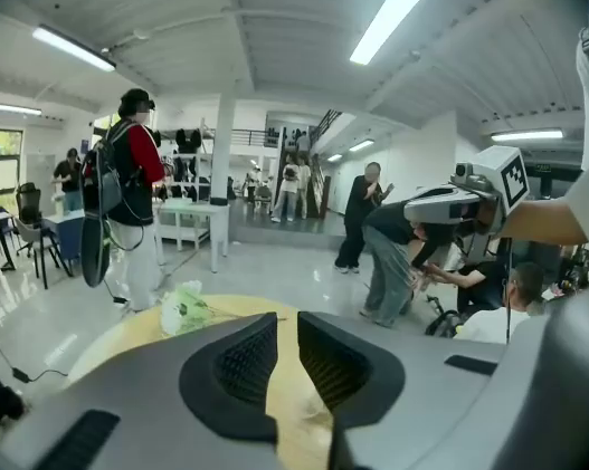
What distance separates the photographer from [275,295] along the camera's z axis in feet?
5.539

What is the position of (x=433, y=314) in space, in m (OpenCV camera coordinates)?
(1.570, 0.894, 1.519)

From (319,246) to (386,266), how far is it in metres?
2.109

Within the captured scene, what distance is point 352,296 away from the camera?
1832 millimetres

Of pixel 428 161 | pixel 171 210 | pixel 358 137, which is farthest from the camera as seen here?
pixel 358 137

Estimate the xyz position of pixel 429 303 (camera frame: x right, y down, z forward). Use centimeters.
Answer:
(169.2, 84.9, 172.6)

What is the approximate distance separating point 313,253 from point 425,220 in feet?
9.177

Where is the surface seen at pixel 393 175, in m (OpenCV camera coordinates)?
(2.428, -1.427, 3.677)

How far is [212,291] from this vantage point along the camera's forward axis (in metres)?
1.549

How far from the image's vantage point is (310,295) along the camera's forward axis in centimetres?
177.4

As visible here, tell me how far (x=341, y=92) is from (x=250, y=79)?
1.546 meters

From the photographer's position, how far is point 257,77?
211.6cm

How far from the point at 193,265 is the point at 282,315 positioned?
1974 millimetres

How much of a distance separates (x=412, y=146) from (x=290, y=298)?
3.928 m

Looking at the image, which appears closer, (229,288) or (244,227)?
(229,288)

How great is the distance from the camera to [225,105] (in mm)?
2314

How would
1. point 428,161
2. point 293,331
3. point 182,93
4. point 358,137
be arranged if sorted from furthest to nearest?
point 358,137
point 428,161
point 182,93
point 293,331

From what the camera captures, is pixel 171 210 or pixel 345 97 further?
pixel 345 97

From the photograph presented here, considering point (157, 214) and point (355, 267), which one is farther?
point (355, 267)

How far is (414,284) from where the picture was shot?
105.1cm

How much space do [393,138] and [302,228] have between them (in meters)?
3.294

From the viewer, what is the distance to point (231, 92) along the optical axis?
2246mm

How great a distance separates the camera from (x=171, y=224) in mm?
2889
